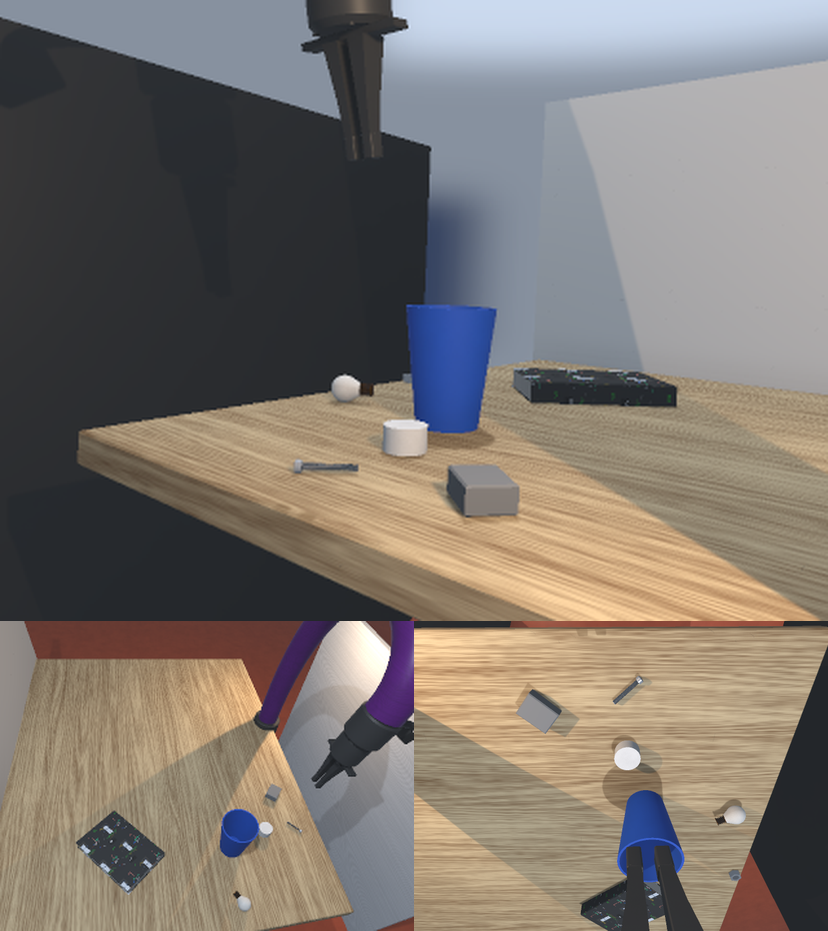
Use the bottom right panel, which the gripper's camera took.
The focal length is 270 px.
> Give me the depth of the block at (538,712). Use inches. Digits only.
13.0
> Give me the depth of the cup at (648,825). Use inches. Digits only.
13.3
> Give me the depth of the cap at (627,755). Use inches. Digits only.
14.2
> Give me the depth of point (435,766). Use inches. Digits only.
15.7
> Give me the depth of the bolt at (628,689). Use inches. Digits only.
12.9
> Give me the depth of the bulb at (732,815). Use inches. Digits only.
16.3
